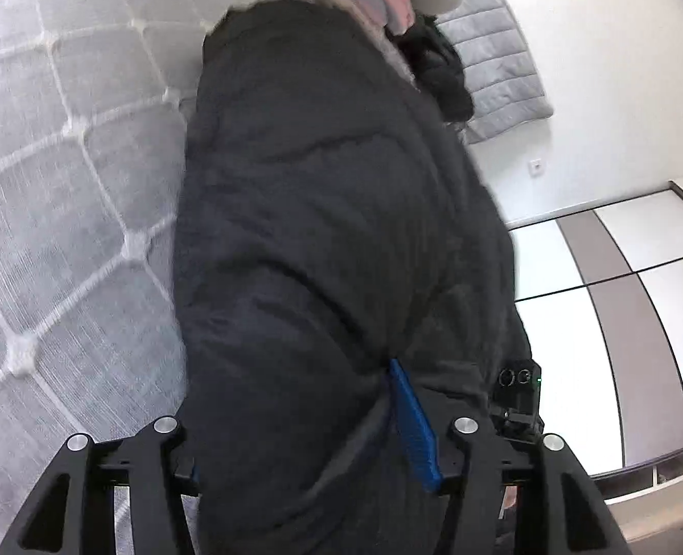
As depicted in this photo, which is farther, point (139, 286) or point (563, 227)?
point (563, 227)

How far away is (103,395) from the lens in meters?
0.094

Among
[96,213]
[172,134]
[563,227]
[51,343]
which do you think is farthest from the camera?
[563,227]

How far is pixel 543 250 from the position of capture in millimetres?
1619

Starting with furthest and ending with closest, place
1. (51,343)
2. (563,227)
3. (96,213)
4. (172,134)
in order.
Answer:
(563,227) → (172,134) → (96,213) → (51,343)

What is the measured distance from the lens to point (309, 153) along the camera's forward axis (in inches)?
4.71

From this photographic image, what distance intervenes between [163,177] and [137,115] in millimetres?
44

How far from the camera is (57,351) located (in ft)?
0.270

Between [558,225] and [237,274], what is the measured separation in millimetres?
2222

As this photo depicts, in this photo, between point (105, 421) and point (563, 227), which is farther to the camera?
point (563, 227)

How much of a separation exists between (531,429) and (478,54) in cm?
176.3

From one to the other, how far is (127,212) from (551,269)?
1833 millimetres

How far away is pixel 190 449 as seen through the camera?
0.074 meters

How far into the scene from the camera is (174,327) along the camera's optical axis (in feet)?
0.437

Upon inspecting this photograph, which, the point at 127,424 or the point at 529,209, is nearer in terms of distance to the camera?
the point at 127,424

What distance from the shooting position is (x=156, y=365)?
0.392 ft

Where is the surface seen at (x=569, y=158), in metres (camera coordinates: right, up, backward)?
(1.487, 0.758, -1.540)

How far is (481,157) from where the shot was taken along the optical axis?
1.735 m

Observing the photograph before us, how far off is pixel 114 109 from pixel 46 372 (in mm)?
137

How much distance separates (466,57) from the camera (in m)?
1.281

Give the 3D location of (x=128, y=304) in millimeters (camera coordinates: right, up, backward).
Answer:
(-93, -11, -116)

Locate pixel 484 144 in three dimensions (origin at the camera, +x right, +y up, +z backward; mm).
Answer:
(887, 806, -1675)

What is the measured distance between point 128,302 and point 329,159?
106 mm
